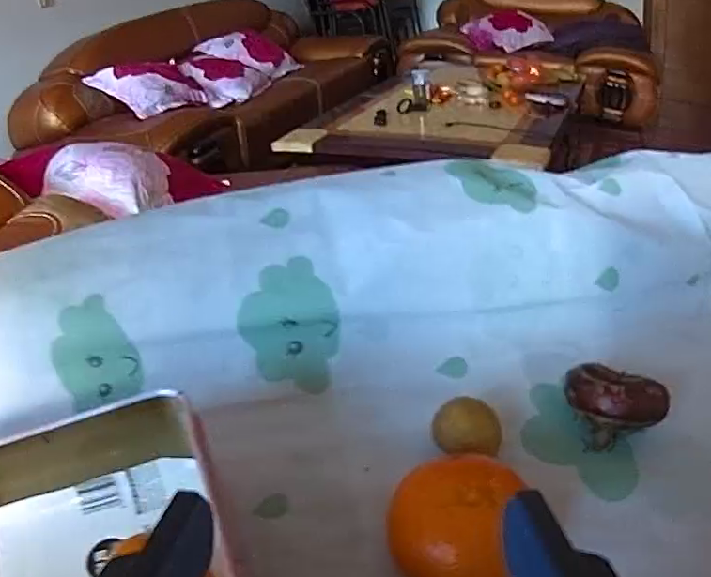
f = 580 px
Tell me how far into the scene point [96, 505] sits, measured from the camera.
around 0.196 m

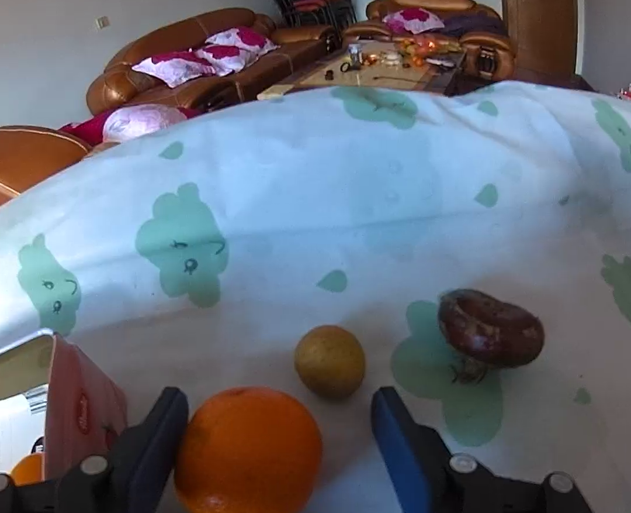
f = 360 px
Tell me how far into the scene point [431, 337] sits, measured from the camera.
around 0.140 m

